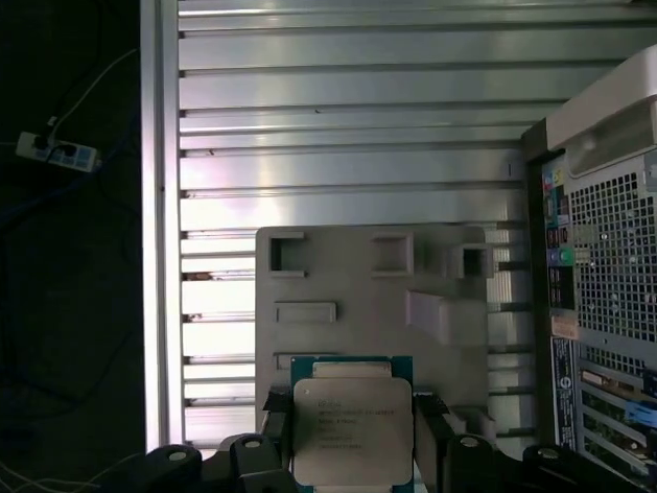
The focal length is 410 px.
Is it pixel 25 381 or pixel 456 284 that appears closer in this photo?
pixel 456 284

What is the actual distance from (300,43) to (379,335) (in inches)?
11.59

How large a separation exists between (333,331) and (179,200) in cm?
19.5

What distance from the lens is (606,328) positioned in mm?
304

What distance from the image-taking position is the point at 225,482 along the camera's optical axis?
98 millimetres

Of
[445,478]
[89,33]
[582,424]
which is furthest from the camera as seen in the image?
[89,33]

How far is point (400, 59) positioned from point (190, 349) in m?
0.347

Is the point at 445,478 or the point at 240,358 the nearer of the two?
the point at 445,478

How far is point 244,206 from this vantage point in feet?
1.302

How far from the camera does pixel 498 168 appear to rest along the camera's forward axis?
0.402 meters

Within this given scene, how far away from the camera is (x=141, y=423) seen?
1.187 meters

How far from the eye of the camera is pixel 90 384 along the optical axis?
1189 millimetres

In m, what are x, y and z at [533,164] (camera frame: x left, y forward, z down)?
(-0.190, 0.382, -0.076)

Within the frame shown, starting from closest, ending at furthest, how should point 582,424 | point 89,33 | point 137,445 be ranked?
point 582,424
point 137,445
point 89,33

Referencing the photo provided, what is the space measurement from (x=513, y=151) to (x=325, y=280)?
0.222 metres

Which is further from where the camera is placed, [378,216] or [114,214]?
[114,214]

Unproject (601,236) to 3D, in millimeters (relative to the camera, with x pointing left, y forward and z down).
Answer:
(-205, 308, -7)

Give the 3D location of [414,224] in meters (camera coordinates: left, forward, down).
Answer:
(-0.082, 0.399, -0.022)

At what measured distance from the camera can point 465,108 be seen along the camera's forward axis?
40.6 cm

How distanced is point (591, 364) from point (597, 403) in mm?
36

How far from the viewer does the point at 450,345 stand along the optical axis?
0.815 feet

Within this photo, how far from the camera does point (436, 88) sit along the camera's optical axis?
15.97 inches

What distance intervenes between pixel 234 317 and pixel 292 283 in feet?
0.213
